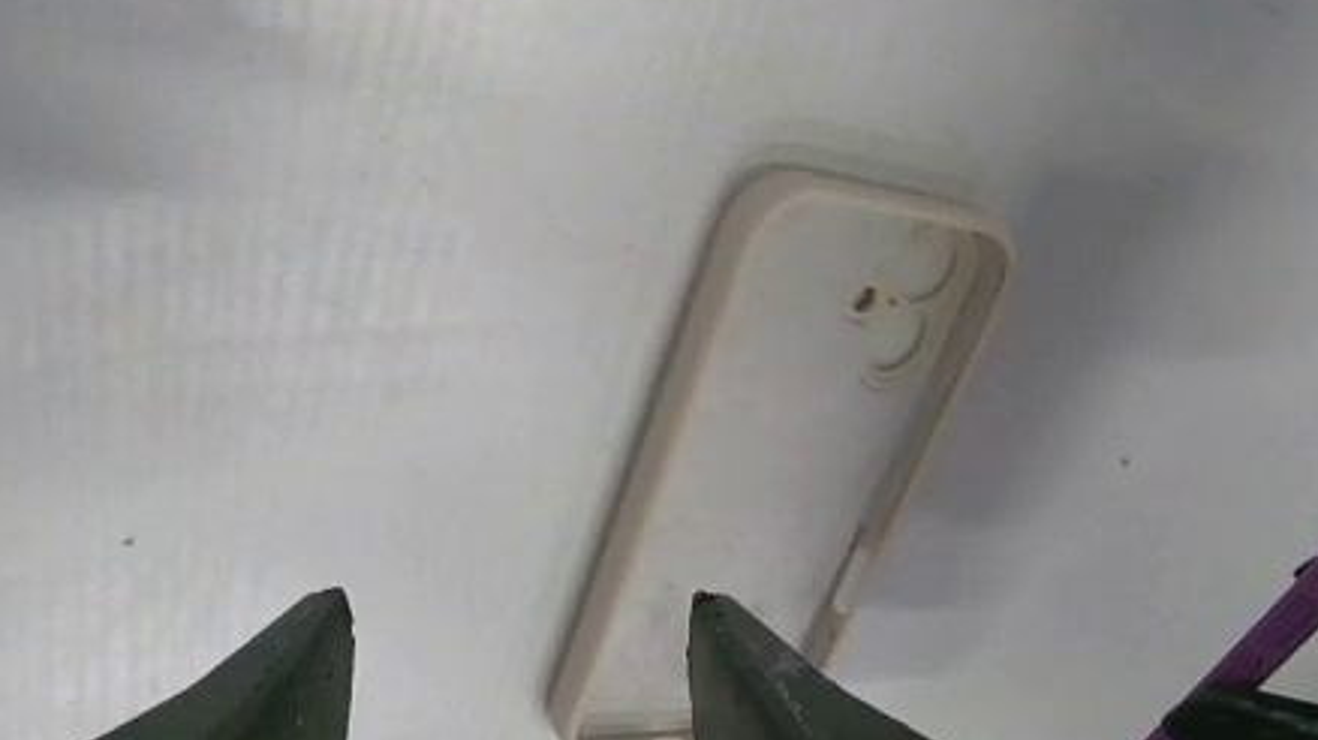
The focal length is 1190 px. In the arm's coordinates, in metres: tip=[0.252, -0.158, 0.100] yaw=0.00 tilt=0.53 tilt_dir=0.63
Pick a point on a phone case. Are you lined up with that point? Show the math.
Phone case: pixel (810, 416)
Going straight down, the gripper lands at: (321, 337)
Offset right in the picture ~ 0.112 m
Offset up in the picture ~ -0.043 m
Picture right, in the arm's axes = (cos(yaw), sin(yaw)) = (cos(0.00), sin(0.00)) = (1.000, 0.000)
Picture up, in the arm's axes = (-sin(yaw), cos(yaw)) = (0.000, 1.000)
Move = offset right * picture right + offset up * picture up = 0.112 * (1.000, 0.000) + (-0.043) * (0.000, 1.000) = (0.112, -0.043) m
Goal = tip + move = (0.252, -0.158) + (0.112, -0.043) = (0.364, -0.201) m
Distance to move = sqrt(0.112**2 + (-0.043)**2) = 0.120 m
Lined up (within 0.02 m)? 0.120 >= 0.02, so no
